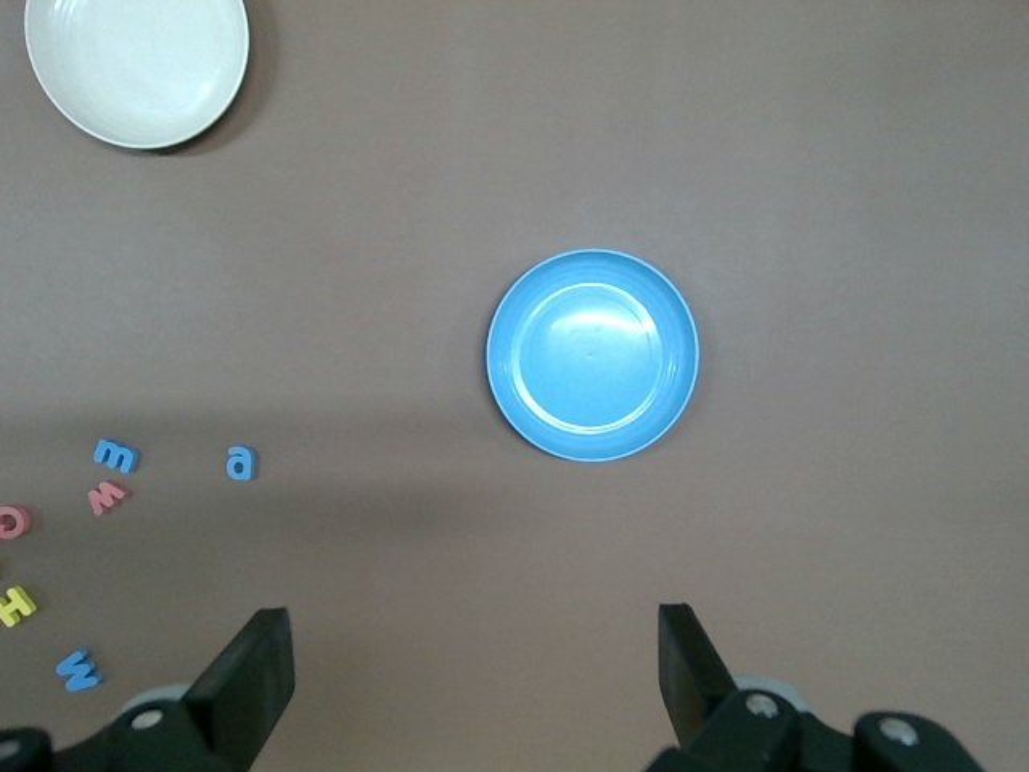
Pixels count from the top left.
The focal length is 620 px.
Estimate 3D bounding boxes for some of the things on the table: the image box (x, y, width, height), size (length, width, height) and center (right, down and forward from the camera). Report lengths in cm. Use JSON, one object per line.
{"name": "blue plate", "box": [487, 249, 212, 213], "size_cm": [19.3, 19.2, 1.8], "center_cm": [7.3, -2.8, 59.1]}

